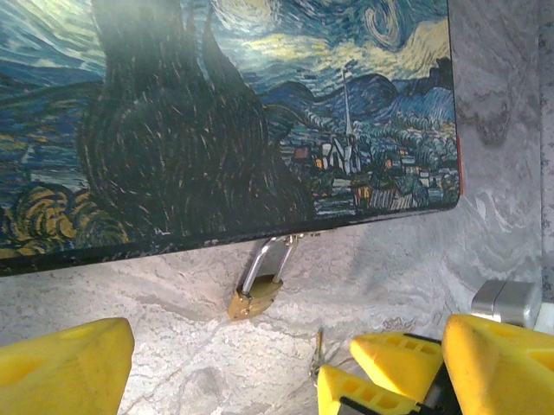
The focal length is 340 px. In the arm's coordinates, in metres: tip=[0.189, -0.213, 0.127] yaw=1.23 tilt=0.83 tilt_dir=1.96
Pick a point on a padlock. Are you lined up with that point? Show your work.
Padlock: at (253, 298)
Spot straight below the gripper: (152, 285)
Offset right in the picture: about 0.048 m
Offset up in the picture: about -0.010 m
Picture right, in the arm's axes = (cos(yaw), sin(yaw)) = (cos(1.23), sin(1.23)) = (0.334, 0.942)
Picture up, in the arm's axes = (-sin(yaw), cos(yaw)) = (-0.942, 0.334)
Move = offset right * picture right + offset up * picture up = 0.048 * (0.334, 0.942) + (-0.010) * (-0.942, 0.334) = (0.025, 0.042) m
New position = tip + move = (0.189, -0.213) + (0.025, 0.042) = (0.214, -0.171) m
Length of the move = sqrt(0.025^2 + 0.042^2) = 0.049 m
Lined up (within 0.02 m)? 0.049 >= 0.02, so no
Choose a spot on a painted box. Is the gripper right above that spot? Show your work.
Painted box: at (168, 125)
Spot straight below the gripper: (152, 285)
Offset right in the picture: about -0.023 m (measured parallel to the ground, though from here the point appears right of the landing spot)
Offset up in the picture: about 0.061 m
Picture right, in the arm's axes = (cos(yaw), sin(yaw)) = (cos(1.23), sin(1.23)) = (0.334, 0.942)
Picture up, in the arm's axes = (-sin(yaw), cos(yaw)) = (-0.942, 0.334)
Move = offset right * picture right + offset up * picture up = -0.023 * (0.334, 0.942) + 0.061 * (-0.942, 0.334) = (-0.065, -0.001) m
New position = tip + move = (0.189, -0.213) + (-0.065, -0.001) = (0.124, -0.214) m
Length of the move = sqrt((-0.065)^2 + (-0.001)^2) = 0.065 m
Lined up (within 0.02 m)? 0.065 >= 0.02, so no
